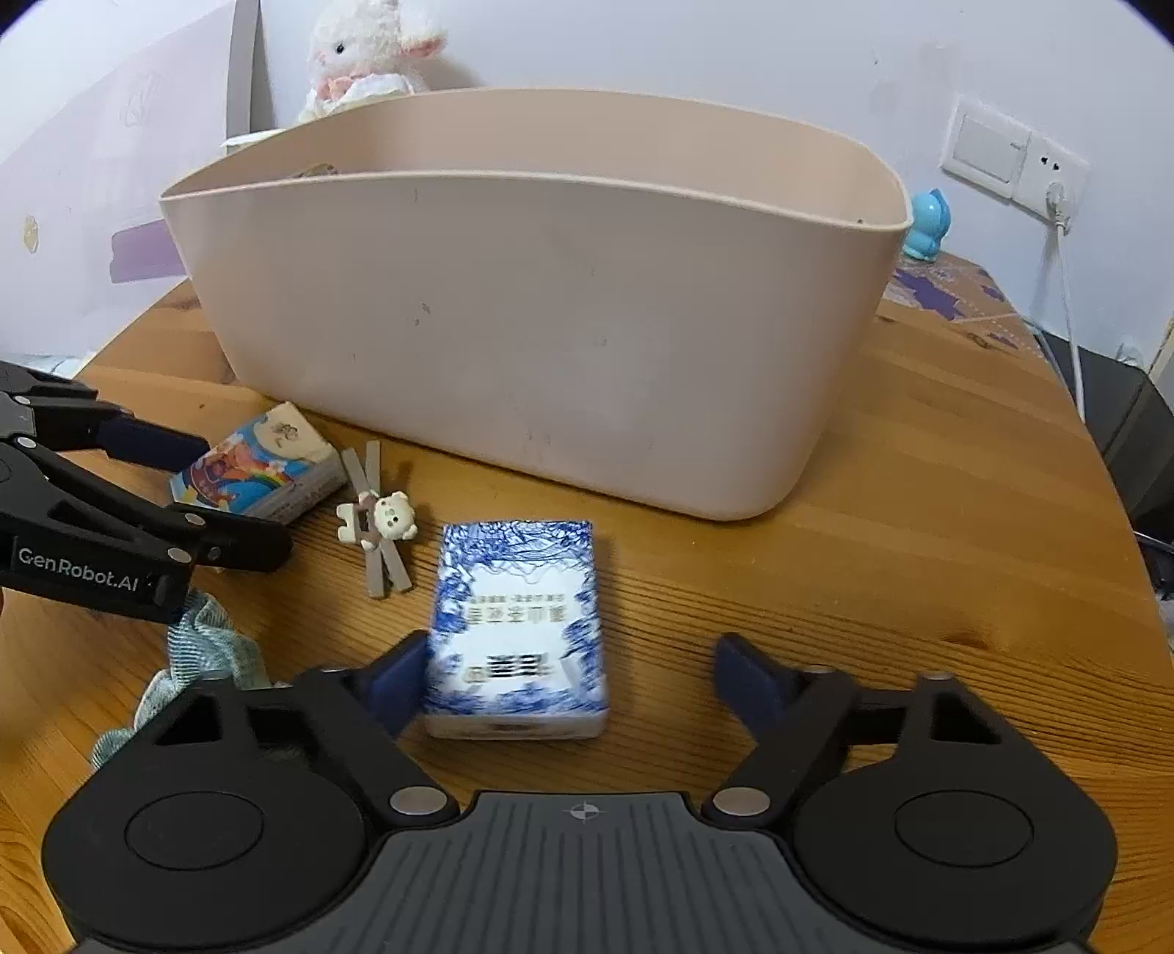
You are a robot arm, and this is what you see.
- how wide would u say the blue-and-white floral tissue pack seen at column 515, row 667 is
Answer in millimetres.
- I'd say 45 mm.
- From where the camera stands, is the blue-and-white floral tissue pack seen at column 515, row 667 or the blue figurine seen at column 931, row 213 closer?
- The blue-and-white floral tissue pack is nearer the lens.
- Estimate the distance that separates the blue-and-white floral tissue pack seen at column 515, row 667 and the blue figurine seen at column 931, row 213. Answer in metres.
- 0.503 m or so.
